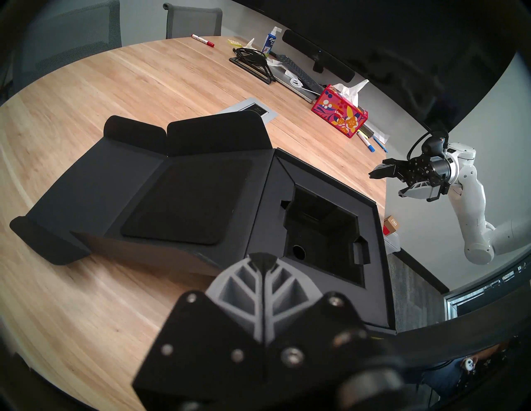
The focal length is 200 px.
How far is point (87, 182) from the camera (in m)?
0.298
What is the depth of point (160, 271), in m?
0.286
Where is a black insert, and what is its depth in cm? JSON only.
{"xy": [323, 238], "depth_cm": 36.7}
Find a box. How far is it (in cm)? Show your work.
Position in the image: (330, 106)
Endpoints: (319, 96), (360, 126)
Apparent size = sqrt((360 - 319)^2 + (126 - 96)^2) = 51 px
Physical size ≈ 22.2 cm
Depth = focal length * physical size / apparent size = 200 * 22.2 / 51 = 87.1 cm
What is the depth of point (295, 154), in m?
0.621
